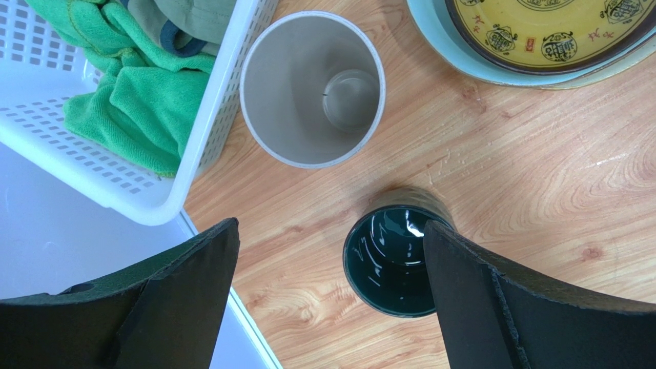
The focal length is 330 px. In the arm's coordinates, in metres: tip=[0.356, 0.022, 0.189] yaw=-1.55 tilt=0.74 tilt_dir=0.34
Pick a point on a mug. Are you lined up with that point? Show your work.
Mug: pixel (393, 261)
Going straight down, the gripper lands at: (384, 176)
Offset right in the picture: about 0.012 m
Offset up in the picture: about -0.080 m
Picture right, in the arm's axes = (cos(yaw), sin(yaw)) = (cos(-1.55), sin(-1.55)) = (0.021, -1.000)
Picture up, in the arm's axes = (-sin(yaw), cos(yaw)) = (1.000, 0.021)
Move = offset right * picture right + offset up * picture up = 0.012 * (0.021, -1.000) + (-0.080) * (1.000, 0.021) = (-0.080, -0.014) m
Goal = tip + move = (0.356, 0.022) + (-0.080, -0.014) = (0.276, 0.008) m
Length of the move = sqrt((-0.080)^2 + (-0.014)^2) = 0.081 m
Lined up (within 0.02 m)? 0.081 >= 0.02, so no
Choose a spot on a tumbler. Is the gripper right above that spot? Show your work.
Tumbler: pixel (312, 88)
Going straight down, the gripper lands at: (384, 176)
Offset right in the picture: about -0.061 m
Offset up in the picture: about 0.079 m
Picture right, in the arm's axes = (cos(yaw), sin(yaw)) = (cos(-1.55), sin(-1.55)) = (0.021, -1.000)
Picture up, in the arm's axes = (-sin(yaw), cos(yaw)) = (1.000, 0.021)
Move = offset right * picture right + offset up * picture up = -0.061 * (0.021, -1.000) + 0.079 * (1.000, 0.021) = (0.078, 0.063) m
Goal = tip + move = (0.356, 0.022) + (0.078, 0.063) = (0.434, 0.085) m
Length of the move = sqrt(0.078^2 + 0.063^2) = 0.100 m
Lined up (within 0.02 m)? 0.100 >= 0.02, so no
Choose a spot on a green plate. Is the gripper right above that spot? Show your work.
Green plate: pixel (446, 46)
Going straight down, the gripper lands at: (384, 176)
Offset right in the picture: about 0.048 m
Offset up in the picture: about 0.105 m
Picture right, in the arm's axes = (cos(yaw), sin(yaw)) = (cos(-1.55), sin(-1.55)) = (0.021, -1.000)
Picture up, in the arm's axes = (-sin(yaw), cos(yaw)) = (1.000, 0.021)
Move = offset right * picture right + offset up * picture up = 0.048 * (0.021, -1.000) + 0.105 * (1.000, 0.021) = (0.106, -0.046) m
Goal = tip + move = (0.356, 0.022) + (0.106, -0.046) = (0.462, -0.024) m
Length of the move = sqrt(0.106^2 + (-0.046)^2) = 0.116 m
Lined up (within 0.02 m)? 0.116 >= 0.02, so no
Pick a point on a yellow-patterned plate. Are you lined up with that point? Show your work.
Yellow-patterned plate: pixel (554, 31)
Going straight down, the gripper lands at: (384, 176)
Offset right in the picture: about 0.122 m
Offset up in the picture: about 0.115 m
Picture right, in the arm's axes = (cos(yaw), sin(yaw)) = (cos(-1.55), sin(-1.55)) = (0.021, -1.000)
Picture up, in the arm's axes = (-sin(yaw), cos(yaw)) = (1.000, 0.021)
Move = offset right * picture right + offset up * picture up = 0.122 * (0.021, -1.000) + 0.115 * (1.000, 0.021) = (0.118, -0.120) m
Goal = tip + move = (0.356, 0.022) + (0.118, -0.120) = (0.474, -0.098) m
Length of the move = sqrt(0.118^2 + (-0.120)^2) = 0.168 m
Lined up (within 0.02 m)? 0.168 >= 0.02, so no
